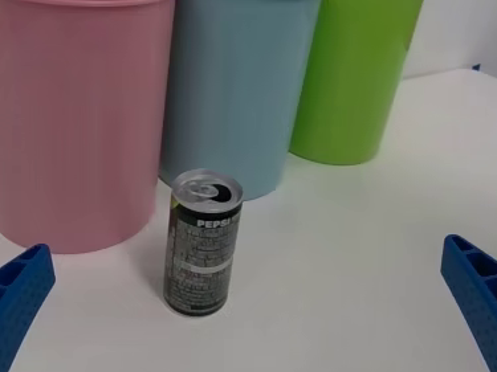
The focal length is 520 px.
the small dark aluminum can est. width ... 50 millimeters
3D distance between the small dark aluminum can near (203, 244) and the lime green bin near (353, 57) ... 302 millimeters
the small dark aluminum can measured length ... 109 millimeters
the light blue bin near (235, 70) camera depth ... 477 millimeters
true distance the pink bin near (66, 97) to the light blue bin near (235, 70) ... 156 millimeters
